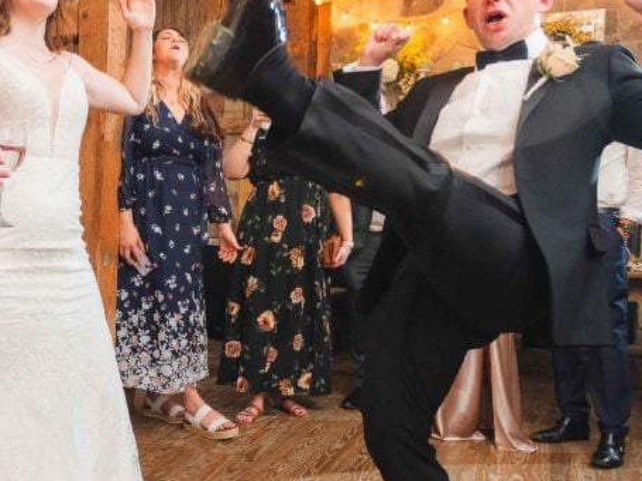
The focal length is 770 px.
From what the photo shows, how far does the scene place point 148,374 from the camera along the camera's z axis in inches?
126

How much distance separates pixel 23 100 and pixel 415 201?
933 millimetres

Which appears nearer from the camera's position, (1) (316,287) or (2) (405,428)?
(2) (405,428)

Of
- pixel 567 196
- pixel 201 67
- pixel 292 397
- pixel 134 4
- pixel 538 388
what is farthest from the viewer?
pixel 538 388

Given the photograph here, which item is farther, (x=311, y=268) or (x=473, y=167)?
(x=311, y=268)

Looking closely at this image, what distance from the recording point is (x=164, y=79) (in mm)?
3315

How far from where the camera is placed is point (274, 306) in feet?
12.3

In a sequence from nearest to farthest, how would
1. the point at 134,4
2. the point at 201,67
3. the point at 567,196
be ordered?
the point at 201,67, the point at 567,196, the point at 134,4

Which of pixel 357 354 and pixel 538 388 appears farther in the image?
pixel 538 388

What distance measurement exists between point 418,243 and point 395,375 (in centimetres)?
33

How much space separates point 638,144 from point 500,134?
26cm

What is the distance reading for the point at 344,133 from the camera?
1.42 meters

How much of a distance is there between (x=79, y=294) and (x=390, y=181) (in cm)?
82

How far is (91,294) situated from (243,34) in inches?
32.6

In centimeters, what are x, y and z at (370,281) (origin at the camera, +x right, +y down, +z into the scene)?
(11, 10, 184)

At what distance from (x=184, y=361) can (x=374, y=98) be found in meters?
1.78

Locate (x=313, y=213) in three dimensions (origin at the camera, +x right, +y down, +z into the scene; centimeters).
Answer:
(-5, -13, 379)

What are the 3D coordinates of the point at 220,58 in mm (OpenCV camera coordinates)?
(-174, -312, 1307)

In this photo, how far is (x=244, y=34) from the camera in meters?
1.32

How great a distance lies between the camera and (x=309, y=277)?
12.4ft

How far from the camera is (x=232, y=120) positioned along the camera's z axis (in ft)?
25.2

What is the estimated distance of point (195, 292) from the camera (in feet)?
11.2

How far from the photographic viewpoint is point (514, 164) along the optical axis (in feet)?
5.37
